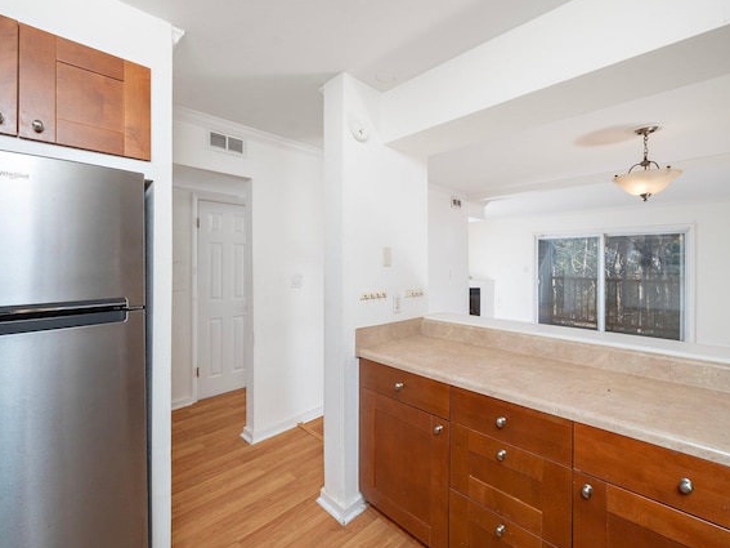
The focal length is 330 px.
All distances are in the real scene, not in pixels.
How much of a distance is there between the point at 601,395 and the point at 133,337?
5.71 ft

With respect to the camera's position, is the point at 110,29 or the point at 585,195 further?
the point at 585,195

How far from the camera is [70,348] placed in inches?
42.0

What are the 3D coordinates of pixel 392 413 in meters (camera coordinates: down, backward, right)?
(0.70, -1.70, 0.13)

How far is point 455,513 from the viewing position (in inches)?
57.4

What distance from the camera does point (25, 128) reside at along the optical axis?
3.45ft

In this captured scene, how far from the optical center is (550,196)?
5.07m

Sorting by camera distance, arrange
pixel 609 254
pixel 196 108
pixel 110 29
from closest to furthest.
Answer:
pixel 110 29
pixel 196 108
pixel 609 254

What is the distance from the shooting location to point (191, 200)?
3.14 m

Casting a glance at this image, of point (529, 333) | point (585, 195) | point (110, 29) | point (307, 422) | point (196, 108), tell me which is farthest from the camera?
point (585, 195)

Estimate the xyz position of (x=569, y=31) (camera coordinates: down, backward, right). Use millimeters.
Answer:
(-945, -1270, 793)

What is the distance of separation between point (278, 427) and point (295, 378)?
0.40 meters

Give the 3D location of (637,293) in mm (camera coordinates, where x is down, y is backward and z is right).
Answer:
(325, -5983, 4832)

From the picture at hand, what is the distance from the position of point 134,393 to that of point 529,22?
217 centimetres

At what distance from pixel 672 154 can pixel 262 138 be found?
3693 millimetres

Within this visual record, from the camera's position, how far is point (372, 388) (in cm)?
180

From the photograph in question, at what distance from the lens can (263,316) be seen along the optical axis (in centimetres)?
266

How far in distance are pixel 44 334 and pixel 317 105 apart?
73.0 inches

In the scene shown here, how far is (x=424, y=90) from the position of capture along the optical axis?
1.77 meters

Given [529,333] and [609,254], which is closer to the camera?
[529,333]

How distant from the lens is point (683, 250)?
5.58 m

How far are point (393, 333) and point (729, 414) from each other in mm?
1363

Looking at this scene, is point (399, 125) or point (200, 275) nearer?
point (399, 125)
